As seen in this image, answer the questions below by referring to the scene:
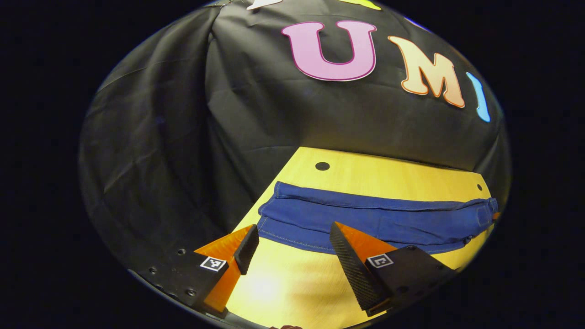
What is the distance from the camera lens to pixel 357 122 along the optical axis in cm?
49.6

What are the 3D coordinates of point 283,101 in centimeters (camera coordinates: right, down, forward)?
(-3.9, -30.8, 54.5)

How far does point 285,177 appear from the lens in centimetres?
53.0

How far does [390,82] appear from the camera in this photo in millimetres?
328

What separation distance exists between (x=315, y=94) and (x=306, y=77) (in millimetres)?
82

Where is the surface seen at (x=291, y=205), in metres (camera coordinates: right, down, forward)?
(-0.004, 0.120, 0.386)

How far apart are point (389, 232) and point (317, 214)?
0.633 ft

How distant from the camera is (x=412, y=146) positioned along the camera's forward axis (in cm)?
44.5

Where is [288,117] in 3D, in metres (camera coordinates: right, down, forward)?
(-0.018, -0.242, 0.589)

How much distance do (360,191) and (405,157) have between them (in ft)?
1.033

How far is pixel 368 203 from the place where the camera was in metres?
0.343

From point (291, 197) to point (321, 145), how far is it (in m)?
0.336

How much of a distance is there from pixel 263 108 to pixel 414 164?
723 mm

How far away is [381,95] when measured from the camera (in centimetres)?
37.7

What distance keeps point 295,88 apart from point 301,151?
12.69 inches

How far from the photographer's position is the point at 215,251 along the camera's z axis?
79mm

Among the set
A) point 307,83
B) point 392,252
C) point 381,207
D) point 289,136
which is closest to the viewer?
point 392,252

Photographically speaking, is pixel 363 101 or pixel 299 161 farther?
pixel 299 161

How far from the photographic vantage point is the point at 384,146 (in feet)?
1.674

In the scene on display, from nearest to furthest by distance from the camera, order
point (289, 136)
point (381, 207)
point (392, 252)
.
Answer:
1. point (392, 252)
2. point (381, 207)
3. point (289, 136)

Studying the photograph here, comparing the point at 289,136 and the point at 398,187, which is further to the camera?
the point at 289,136

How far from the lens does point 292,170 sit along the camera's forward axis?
1.823 ft
